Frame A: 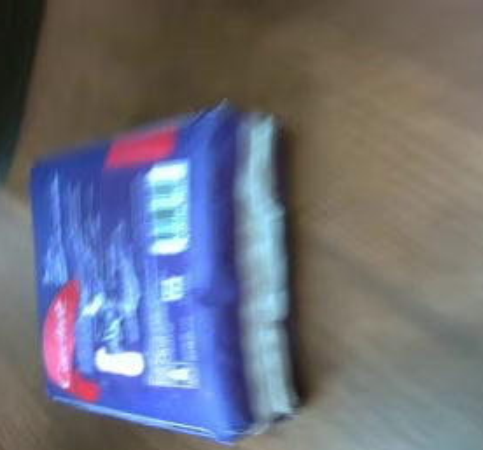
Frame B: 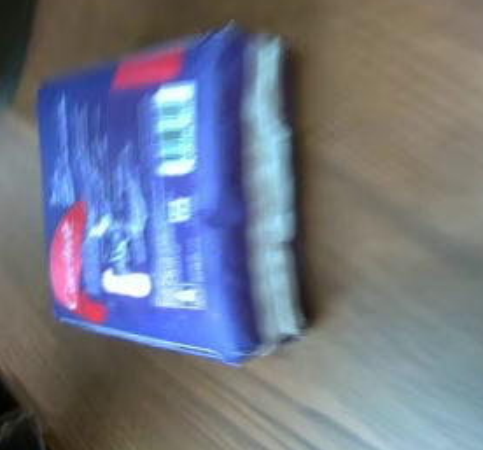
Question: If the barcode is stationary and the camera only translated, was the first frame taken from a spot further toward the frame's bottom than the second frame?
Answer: no

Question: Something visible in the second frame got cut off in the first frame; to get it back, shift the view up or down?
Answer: down

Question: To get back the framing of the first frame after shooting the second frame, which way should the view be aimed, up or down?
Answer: up

